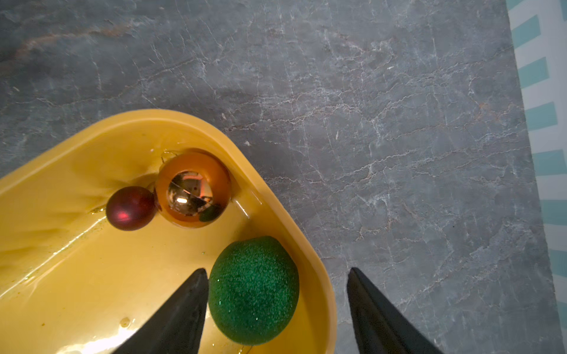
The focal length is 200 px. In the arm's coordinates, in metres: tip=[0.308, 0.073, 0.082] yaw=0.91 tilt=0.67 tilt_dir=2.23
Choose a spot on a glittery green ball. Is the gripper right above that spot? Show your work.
Glittery green ball: at (255, 275)
Where the gripper would land: (273, 272)
Error right in the image ~ -0.010 m
Error up in the image ~ -0.002 m
Image right, in the arm's axes = (cos(yaw), sin(yaw)) = (cos(0.91), sin(0.91)) = (0.614, 0.790)
Image up, in the arm's axes = (-sin(yaw), cos(yaw)) = (-0.790, 0.614)
Move = error right * image right + error up * image up = -0.010 * (0.614, 0.790) + (-0.002) * (-0.790, 0.614) = (-0.005, -0.009) m
Target = tip + move = (0.308, 0.073) + (-0.005, -0.009) = (0.303, 0.064) m
Length of the move = sqrt((-0.005)**2 + (-0.009)**2) = 0.010 m
Lined up (within 0.02 m)? 0.010 < 0.02, so yes
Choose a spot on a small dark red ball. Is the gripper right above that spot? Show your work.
Small dark red ball: at (130, 207)
Where the gripper would land: (273, 272)
Error right in the image ~ -0.089 m
Error up in the image ~ 0.033 m
Image right, in the arm's axes = (cos(yaw), sin(yaw)) = (cos(0.91), sin(0.91)) = (0.614, 0.790)
Image up, in the arm's axes = (-sin(yaw), cos(yaw)) = (-0.790, 0.614)
Move = error right * image right + error up * image up = -0.089 * (0.614, 0.790) + 0.033 * (-0.790, 0.614) = (-0.081, -0.050) m
Target = tip + move = (0.308, 0.073) + (-0.081, -0.050) = (0.227, 0.023) m
Length of the move = sqrt((-0.081)**2 + (-0.050)**2) = 0.095 m
Lined up (within 0.02 m)? 0.095 >= 0.02, so no
